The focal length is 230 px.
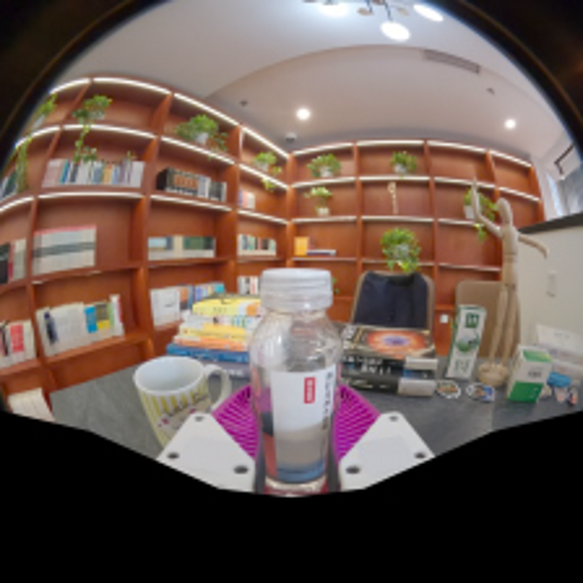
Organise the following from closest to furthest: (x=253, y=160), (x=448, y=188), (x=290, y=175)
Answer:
(x=448, y=188)
(x=253, y=160)
(x=290, y=175)

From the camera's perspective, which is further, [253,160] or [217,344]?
[253,160]

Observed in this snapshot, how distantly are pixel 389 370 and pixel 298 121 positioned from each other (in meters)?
2.44

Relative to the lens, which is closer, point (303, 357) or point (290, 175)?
point (303, 357)

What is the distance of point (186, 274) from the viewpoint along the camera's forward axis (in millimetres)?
1650

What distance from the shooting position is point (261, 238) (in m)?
2.43

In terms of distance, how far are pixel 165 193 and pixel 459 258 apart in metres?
2.57

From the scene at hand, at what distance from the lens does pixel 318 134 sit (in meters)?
2.10

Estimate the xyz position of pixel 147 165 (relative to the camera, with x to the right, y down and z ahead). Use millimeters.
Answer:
(-920, -788, 1039)

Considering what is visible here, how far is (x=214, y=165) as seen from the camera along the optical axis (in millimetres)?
1680

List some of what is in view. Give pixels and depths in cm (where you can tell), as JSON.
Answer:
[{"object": "white cap", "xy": [295, 284], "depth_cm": 10.8}, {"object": "clear plastic bottle", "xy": [298, 381]}, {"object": "white mug", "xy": [173, 391]}, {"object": "table", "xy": [105, 417]}, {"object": "dark chair", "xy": [394, 300], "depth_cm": 89.1}]

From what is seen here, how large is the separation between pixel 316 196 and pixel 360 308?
1734mm

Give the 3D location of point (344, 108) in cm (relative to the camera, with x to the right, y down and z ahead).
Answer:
(49.4, -173.4, 158.6)

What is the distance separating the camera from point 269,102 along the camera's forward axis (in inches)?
61.18

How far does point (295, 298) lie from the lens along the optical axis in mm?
109

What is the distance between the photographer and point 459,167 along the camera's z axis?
1.63 metres

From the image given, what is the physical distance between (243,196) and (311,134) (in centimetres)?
113.2

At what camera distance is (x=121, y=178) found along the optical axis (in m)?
0.92
